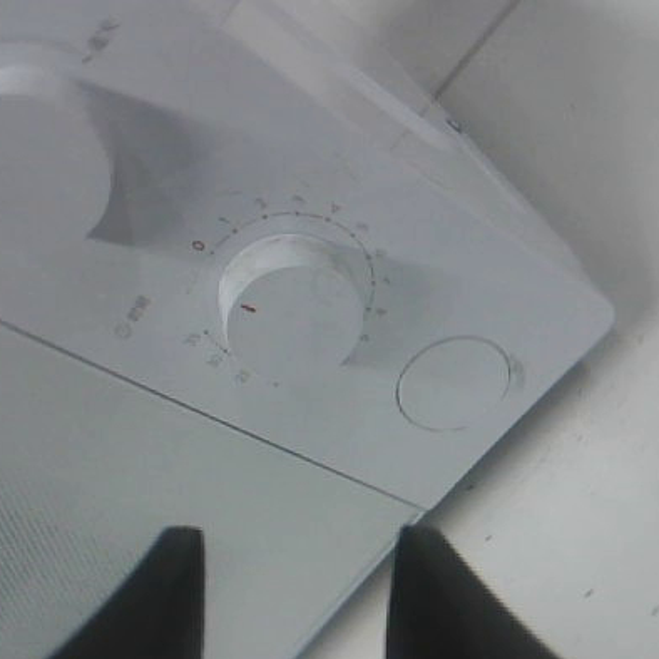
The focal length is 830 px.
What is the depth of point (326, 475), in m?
0.25
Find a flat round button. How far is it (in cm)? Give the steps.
Pixel: (455, 382)
Edge pixels: (409, 419), (496, 345)
Size in the image = √((496 − 409)² + (419 − 345)²) = 114 px
Real size ≈ 3.3 cm
Depth = focal length × real size / size in the image = 830 × 3.3 / 114 = 24.0 cm
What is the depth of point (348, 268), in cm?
21.0
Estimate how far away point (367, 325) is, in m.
0.23
